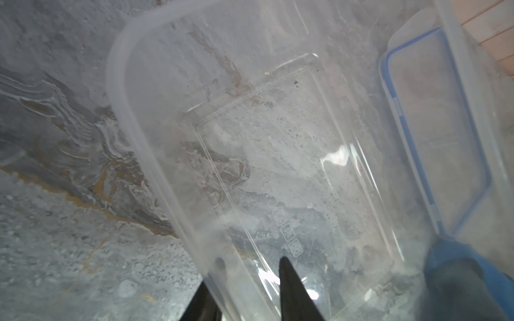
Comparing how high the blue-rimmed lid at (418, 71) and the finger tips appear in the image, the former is higher.
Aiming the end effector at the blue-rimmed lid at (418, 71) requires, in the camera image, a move up.
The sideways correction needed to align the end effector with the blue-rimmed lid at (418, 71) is 21.3 cm to the right.
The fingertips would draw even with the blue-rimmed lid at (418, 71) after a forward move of 19.3 cm.
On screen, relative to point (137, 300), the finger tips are higher.
